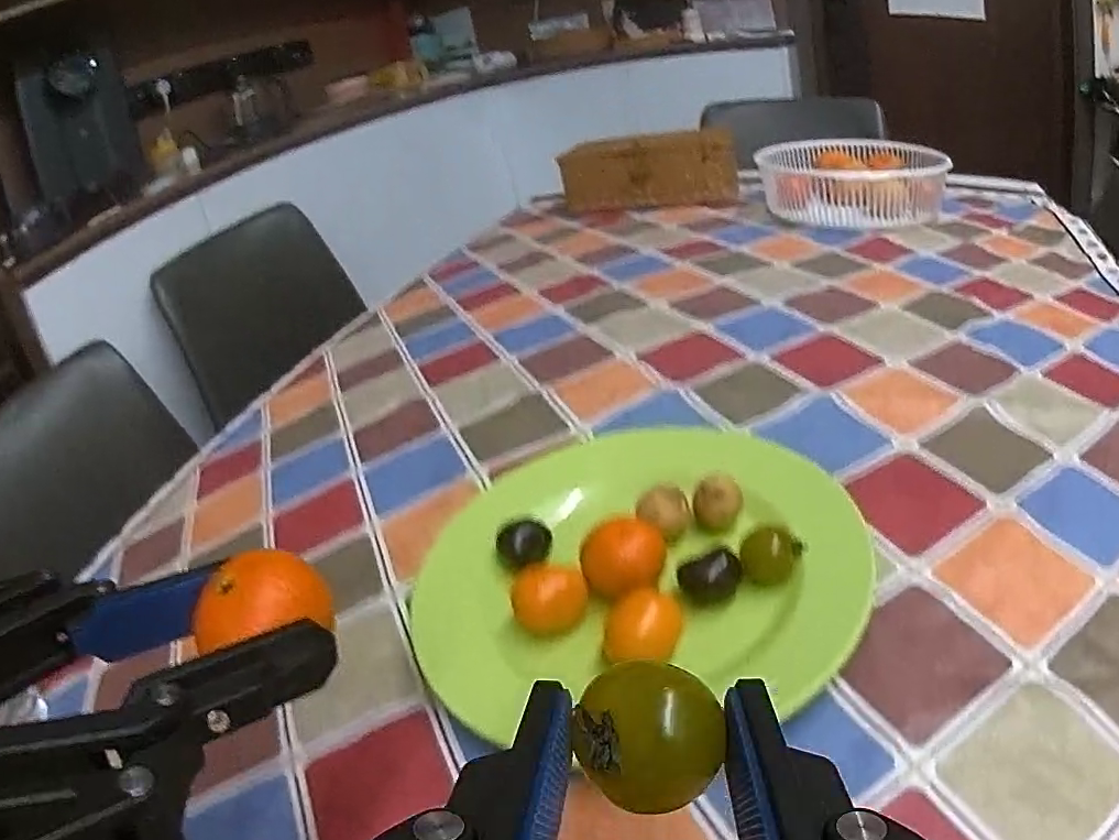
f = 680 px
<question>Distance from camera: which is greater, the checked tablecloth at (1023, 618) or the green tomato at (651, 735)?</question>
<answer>checked tablecloth</answer>
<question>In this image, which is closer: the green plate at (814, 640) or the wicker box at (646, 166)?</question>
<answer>green plate</answer>
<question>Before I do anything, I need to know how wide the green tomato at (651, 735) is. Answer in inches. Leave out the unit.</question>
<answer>1.1</answer>
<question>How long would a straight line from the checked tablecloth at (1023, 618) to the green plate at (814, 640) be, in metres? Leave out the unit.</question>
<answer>0.106</answer>
